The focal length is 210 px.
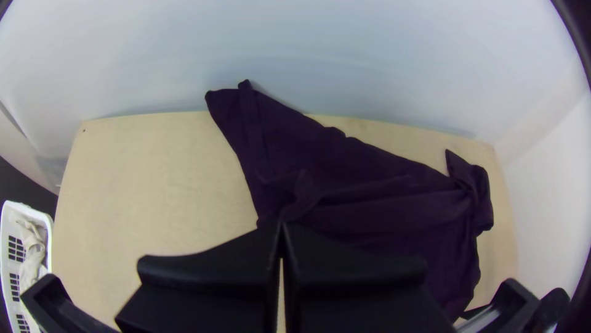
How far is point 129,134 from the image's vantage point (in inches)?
12.38

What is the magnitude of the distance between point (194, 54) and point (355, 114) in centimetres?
33.3

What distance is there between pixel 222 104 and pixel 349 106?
24.8 cm

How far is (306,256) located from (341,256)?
10 mm

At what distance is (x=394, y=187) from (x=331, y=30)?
10.58 inches

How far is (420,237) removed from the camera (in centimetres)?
30.4

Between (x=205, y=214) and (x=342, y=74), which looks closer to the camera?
(x=205, y=214)

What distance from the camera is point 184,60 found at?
0.268 metres

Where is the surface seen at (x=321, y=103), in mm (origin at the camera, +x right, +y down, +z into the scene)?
(79, -130, 391)

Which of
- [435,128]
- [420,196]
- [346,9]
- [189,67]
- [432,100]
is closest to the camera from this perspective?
[346,9]

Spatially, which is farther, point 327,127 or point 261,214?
point 327,127

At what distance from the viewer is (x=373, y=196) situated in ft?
1.037

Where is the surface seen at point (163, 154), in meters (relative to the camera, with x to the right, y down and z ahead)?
(-0.190, -0.026, 0.308)

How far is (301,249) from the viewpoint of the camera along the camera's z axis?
0.064 metres

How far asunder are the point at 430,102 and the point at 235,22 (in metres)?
0.439

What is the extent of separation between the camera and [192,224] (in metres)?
0.271

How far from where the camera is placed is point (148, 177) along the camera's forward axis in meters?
0.288

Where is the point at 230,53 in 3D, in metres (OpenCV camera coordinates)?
(-0.074, -0.173, 0.276)

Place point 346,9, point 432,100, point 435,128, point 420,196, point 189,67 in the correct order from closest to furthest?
point 346,9 < point 189,67 < point 420,196 < point 432,100 < point 435,128

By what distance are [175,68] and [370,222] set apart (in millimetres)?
387

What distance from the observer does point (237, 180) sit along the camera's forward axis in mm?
306

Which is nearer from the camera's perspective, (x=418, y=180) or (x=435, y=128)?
(x=418, y=180)

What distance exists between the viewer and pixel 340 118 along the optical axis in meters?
0.381
